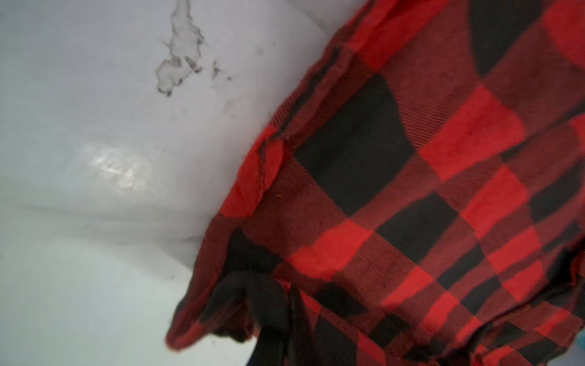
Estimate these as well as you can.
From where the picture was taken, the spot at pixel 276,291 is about 80 mm away.
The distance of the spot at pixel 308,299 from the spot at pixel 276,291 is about 37 mm.
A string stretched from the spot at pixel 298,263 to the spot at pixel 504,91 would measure 122 mm.
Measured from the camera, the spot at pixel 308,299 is 108 mm away.
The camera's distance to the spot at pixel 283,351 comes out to 62 mm.
